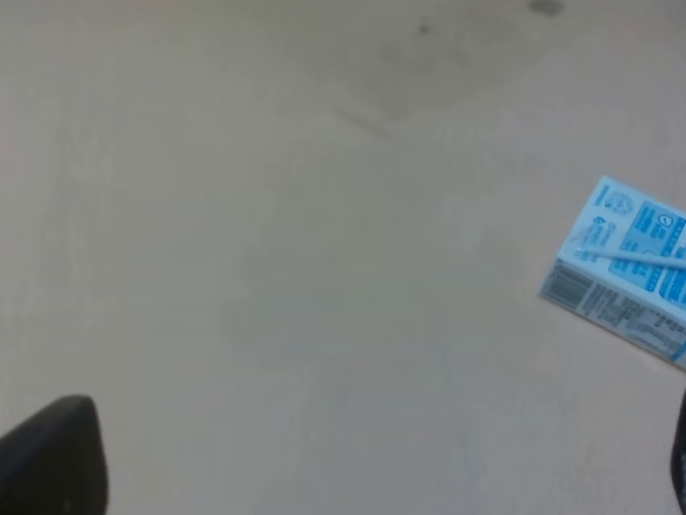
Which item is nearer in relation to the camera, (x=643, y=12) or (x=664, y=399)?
(x=664, y=399)

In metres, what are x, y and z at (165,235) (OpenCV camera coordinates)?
(-0.103, -0.013, 0.419)

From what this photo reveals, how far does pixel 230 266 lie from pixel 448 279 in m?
0.125

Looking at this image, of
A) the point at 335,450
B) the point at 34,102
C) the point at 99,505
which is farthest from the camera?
the point at 34,102

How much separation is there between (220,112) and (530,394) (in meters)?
0.261

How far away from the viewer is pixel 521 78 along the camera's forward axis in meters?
0.484

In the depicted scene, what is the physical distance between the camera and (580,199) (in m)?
0.432

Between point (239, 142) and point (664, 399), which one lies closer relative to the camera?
point (664, 399)

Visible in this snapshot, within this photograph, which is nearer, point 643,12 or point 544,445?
point 544,445

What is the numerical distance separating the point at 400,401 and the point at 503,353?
2.44 inches

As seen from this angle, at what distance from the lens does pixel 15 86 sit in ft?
1.567

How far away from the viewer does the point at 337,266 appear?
0.408m

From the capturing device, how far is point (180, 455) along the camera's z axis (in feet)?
1.155

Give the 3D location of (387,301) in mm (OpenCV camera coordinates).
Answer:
(25, 25, 396)

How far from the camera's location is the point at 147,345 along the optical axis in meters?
0.383

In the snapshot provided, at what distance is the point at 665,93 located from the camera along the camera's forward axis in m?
0.477

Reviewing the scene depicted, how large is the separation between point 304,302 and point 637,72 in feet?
0.932

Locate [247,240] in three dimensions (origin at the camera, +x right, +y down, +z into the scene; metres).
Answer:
(-0.055, -0.010, 0.417)

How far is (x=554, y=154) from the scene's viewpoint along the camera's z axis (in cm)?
45.0

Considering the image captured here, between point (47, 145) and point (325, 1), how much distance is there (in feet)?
0.713

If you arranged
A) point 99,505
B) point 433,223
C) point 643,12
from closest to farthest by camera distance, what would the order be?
point 99,505 < point 433,223 < point 643,12

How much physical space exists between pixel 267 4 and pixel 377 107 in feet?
0.406

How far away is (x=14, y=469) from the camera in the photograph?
9.6 centimetres
